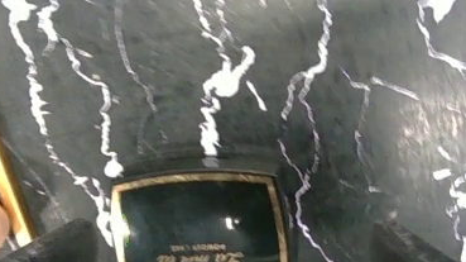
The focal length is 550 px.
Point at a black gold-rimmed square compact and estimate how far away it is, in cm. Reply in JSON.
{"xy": [203, 228], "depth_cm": 19.7}
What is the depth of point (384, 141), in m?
0.201
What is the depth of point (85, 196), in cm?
22.0
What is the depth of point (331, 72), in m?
0.196
